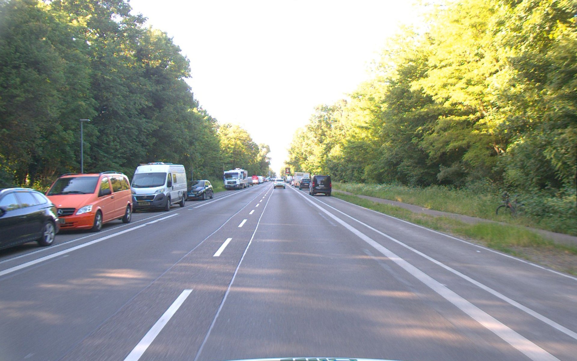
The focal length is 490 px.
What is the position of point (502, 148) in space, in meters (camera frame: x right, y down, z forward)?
(11.86, -1.59, 27.54)

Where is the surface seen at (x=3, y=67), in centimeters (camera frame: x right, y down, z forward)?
(-1129, -409, 1892)

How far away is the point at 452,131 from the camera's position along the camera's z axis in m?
28.8

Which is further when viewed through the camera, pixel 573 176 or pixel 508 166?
pixel 508 166

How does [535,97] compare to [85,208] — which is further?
[535,97]

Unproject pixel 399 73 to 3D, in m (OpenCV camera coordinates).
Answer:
(7.76, -7.23, 35.49)

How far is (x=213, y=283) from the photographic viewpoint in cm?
710

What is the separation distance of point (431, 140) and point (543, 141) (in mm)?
10845

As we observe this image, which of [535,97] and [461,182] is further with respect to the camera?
[461,182]

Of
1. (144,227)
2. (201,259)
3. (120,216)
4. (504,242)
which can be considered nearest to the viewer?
(201,259)

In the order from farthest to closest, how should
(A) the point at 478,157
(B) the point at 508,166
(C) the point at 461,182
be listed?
(C) the point at 461,182 → (A) the point at 478,157 → (B) the point at 508,166

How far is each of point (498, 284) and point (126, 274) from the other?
585 centimetres

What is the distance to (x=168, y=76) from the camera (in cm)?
4730

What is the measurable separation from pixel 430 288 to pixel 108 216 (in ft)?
41.6

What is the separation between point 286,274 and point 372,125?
153ft

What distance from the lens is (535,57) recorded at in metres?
19.4

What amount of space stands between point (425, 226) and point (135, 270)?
1093 cm

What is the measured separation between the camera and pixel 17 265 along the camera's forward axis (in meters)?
9.42

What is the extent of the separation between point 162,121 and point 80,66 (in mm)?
16577

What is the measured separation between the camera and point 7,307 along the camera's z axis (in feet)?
20.0

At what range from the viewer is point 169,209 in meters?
25.8

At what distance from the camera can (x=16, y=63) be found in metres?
19.1

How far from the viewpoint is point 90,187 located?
59.6ft
